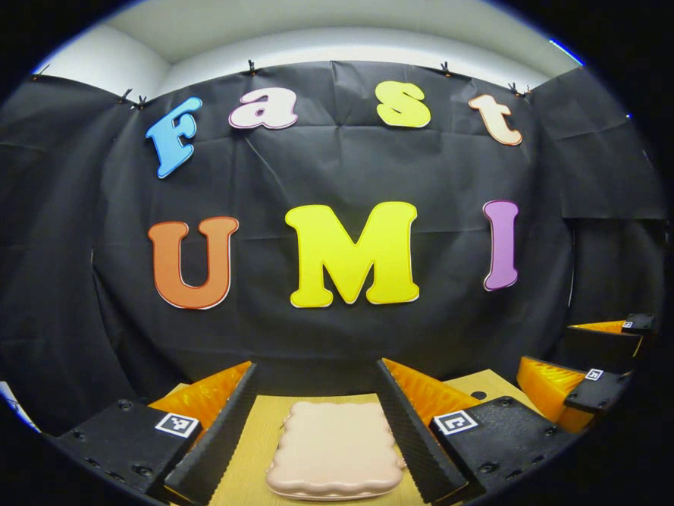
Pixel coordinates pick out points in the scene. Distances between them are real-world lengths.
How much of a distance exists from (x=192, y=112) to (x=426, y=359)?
1.191 m

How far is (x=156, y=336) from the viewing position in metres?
0.537

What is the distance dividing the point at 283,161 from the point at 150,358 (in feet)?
2.683

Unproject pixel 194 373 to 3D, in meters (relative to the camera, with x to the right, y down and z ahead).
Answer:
(-0.429, 0.418, 0.551)

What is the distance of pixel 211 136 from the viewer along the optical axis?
0.594 metres

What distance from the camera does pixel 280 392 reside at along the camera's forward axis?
57.5cm

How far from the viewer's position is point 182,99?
58.9 cm

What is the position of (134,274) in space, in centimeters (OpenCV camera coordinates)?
(-61.5, 6.9, 53.9)

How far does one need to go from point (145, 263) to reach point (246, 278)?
13.76 inches

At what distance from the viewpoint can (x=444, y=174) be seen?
0.612 metres

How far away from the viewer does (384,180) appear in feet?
1.976

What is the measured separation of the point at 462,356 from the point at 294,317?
53.0 centimetres

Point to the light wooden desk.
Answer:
(251, 469)

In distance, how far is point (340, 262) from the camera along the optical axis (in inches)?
23.14

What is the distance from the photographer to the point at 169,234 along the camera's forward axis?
568mm
